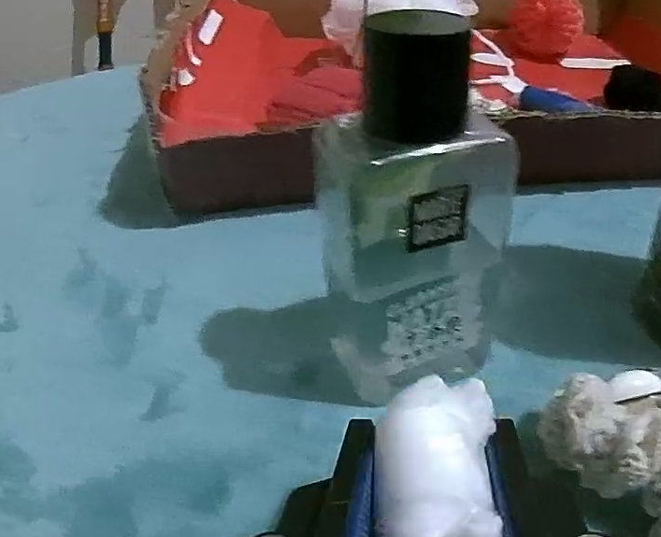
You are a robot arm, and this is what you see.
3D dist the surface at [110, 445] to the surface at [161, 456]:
0.018 meters
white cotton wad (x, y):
[436, 516]
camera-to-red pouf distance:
0.367 meters
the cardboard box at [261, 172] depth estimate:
0.236 meters
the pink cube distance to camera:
no pink cube in view
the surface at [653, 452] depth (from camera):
0.110 meters
